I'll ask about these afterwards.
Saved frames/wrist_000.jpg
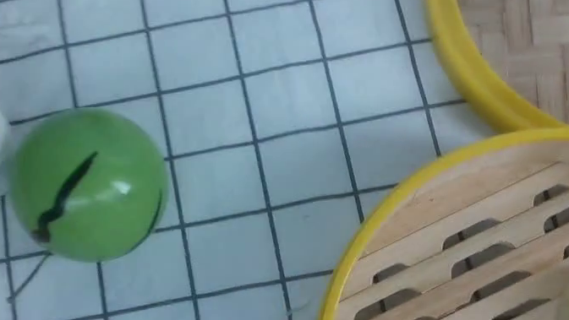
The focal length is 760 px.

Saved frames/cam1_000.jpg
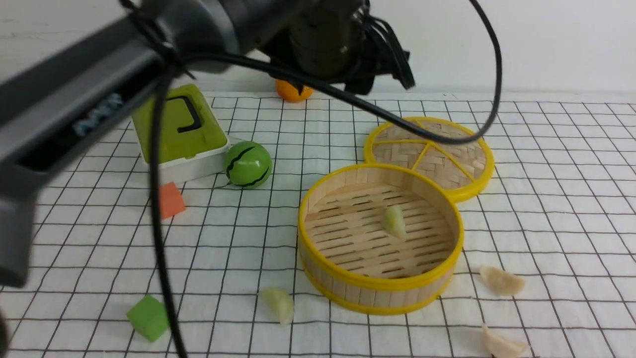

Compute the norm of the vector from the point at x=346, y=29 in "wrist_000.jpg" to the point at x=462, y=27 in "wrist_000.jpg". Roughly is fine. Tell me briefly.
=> They're about 6 cm apart.
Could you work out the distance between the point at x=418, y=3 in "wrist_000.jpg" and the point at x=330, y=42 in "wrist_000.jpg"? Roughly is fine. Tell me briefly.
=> Looks like 5 cm.
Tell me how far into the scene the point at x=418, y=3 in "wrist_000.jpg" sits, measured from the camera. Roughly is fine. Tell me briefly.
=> 43 cm or so.
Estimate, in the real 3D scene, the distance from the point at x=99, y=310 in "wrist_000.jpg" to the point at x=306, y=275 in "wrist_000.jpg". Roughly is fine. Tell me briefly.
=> My estimate is 11 cm.
